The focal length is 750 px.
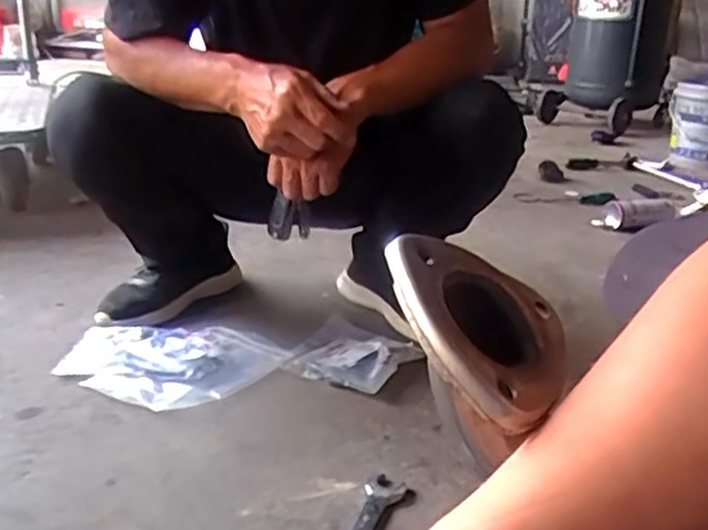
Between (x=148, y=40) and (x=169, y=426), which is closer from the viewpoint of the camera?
(x=169, y=426)

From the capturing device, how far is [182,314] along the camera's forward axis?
110.0 centimetres

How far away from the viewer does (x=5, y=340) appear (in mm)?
1024

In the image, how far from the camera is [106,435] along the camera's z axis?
2.644 ft

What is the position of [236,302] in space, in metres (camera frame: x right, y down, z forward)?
(-0.184, 0.059, 1.164)

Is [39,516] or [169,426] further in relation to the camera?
[169,426]

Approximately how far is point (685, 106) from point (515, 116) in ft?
6.08

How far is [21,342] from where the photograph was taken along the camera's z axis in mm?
1016

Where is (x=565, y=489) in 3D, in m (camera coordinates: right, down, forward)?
(0.089, 0.094, 0.313)

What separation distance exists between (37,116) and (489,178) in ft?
4.46

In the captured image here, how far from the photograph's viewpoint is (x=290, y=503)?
71.9cm

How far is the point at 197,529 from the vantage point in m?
0.68

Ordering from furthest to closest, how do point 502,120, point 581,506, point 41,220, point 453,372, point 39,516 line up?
point 41,220
point 502,120
point 39,516
point 453,372
point 581,506

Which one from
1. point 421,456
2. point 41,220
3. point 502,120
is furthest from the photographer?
point 41,220

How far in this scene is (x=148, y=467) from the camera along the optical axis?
0.75 metres

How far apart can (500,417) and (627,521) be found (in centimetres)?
6.8

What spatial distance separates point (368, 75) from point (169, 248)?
40.8cm

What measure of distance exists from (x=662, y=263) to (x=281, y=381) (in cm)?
47.2

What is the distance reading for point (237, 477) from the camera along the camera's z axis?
748 millimetres

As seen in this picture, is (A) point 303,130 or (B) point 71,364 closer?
(A) point 303,130

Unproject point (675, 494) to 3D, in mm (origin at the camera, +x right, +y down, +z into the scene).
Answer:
(134, 96, 310)

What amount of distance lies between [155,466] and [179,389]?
13.8 cm

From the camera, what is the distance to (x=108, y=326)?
1.03 metres
